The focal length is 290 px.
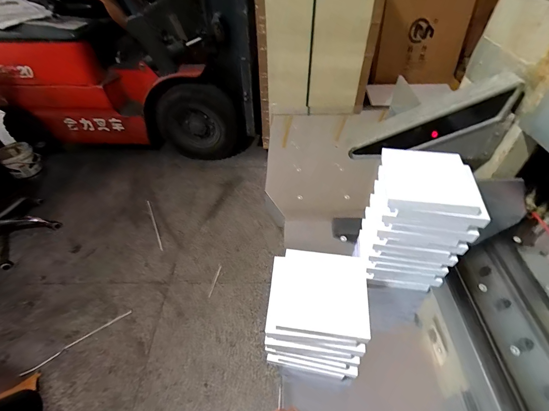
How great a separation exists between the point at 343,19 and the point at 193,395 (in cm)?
211.0

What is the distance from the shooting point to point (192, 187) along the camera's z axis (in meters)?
2.048

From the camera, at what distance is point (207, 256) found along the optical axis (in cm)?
178.7

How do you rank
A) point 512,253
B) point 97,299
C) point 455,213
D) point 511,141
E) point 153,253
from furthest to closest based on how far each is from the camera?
point 153,253 > point 97,299 > point 512,253 > point 511,141 > point 455,213

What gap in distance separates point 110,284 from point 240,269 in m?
0.713

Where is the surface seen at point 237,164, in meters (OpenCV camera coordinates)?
(-0.308, -0.344, 2.386)

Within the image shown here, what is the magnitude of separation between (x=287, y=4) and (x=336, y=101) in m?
0.670

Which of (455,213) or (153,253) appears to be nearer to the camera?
(455,213)

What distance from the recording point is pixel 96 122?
215.9cm

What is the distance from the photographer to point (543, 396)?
0.743 m

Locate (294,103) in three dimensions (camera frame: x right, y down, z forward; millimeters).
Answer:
(140, -729, 2046)

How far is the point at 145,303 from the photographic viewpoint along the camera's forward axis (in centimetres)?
150.6

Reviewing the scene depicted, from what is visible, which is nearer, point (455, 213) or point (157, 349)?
point (455, 213)

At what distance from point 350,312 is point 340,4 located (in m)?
1.757

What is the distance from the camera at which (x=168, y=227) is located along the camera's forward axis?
216.4 cm

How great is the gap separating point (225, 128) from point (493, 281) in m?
1.914

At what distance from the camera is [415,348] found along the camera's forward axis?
1.347 m

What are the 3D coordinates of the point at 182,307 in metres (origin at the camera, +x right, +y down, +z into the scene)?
(-0.485, 0.539, 1.511)

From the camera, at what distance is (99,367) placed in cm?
131.2

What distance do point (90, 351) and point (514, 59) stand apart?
6.295 ft

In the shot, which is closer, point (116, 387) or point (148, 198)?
point (116, 387)

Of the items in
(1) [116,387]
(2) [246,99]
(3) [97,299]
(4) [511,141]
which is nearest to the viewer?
(4) [511,141]

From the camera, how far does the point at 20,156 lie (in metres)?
2.108
